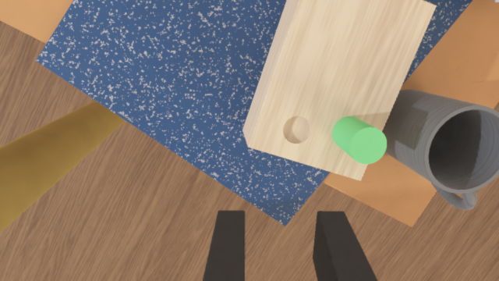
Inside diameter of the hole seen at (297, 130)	2 cm
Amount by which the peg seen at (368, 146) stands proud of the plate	4 cm
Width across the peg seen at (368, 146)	3 cm
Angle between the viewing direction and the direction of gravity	16°
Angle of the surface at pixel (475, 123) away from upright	0°
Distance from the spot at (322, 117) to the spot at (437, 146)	14 cm
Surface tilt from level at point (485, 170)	90°
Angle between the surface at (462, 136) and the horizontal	90°
